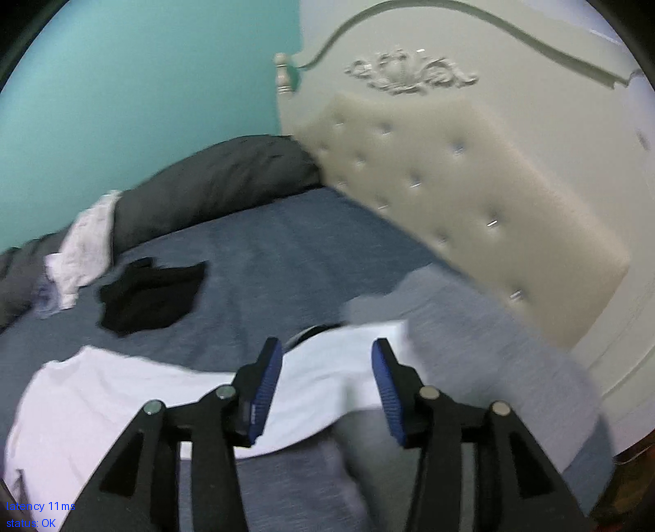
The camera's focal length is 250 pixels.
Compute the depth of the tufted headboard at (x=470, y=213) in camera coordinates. Estimated at 0.383 meters.
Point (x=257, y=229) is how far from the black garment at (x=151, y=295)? Looks like 0.316 meters.
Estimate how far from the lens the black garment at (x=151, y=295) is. It's roughly 0.429 meters from the lens.
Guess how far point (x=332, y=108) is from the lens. Estimated at 0.599 meters.
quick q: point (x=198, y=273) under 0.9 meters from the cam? Yes.
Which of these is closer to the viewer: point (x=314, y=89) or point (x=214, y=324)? The closer one is point (x=214, y=324).
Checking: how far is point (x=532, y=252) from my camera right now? The depth is 0.293 meters.
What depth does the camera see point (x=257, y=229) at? I'd estimate 0.630 meters.
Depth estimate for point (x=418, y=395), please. That's 0.075 meters.
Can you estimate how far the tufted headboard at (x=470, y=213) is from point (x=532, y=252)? About 0.135 meters apart.
